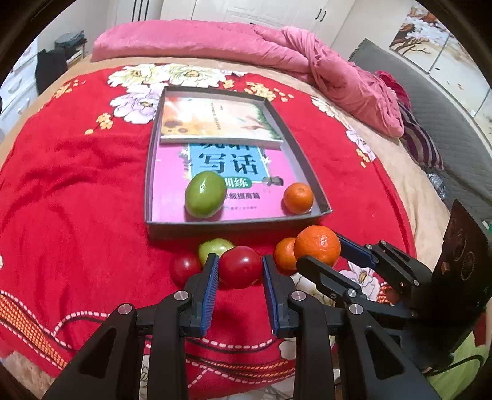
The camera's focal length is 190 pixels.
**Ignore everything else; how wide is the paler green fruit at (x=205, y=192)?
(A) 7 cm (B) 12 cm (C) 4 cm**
C

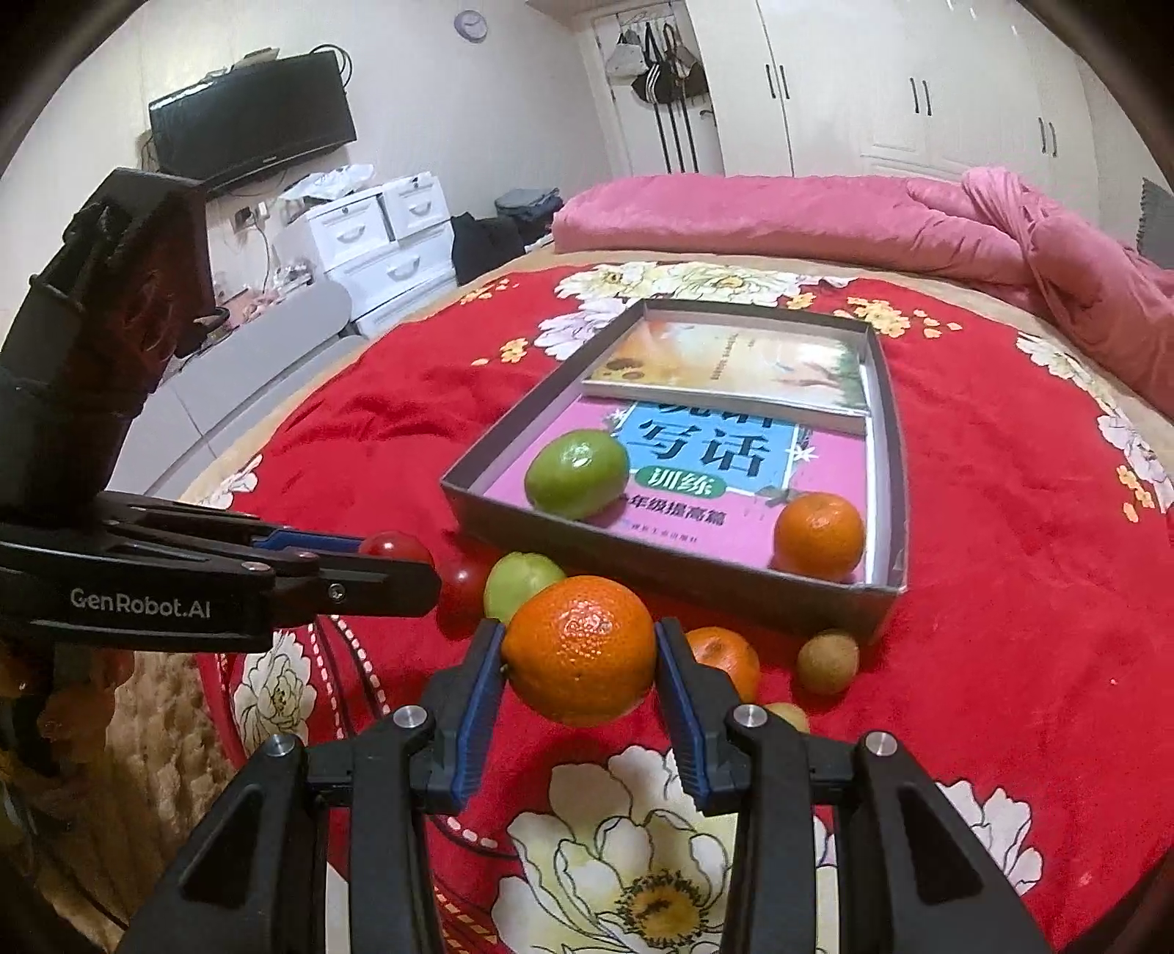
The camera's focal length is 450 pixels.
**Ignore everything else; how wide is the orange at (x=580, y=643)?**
4 cm

